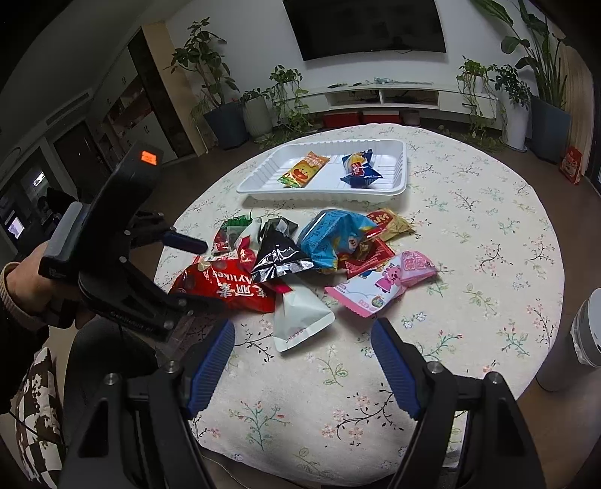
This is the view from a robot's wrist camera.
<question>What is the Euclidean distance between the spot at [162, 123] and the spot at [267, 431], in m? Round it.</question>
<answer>3.71 m</answer>
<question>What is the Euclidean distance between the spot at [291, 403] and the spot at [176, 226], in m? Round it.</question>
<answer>0.41 m</answer>
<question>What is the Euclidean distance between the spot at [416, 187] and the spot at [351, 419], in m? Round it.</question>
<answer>0.32 m</answer>
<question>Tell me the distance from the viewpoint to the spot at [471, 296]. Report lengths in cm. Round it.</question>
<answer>18 cm</answer>
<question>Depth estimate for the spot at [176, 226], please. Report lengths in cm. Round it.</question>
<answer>42 cm</answer>
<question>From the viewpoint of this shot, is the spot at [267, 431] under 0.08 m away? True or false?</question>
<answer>false</answer>
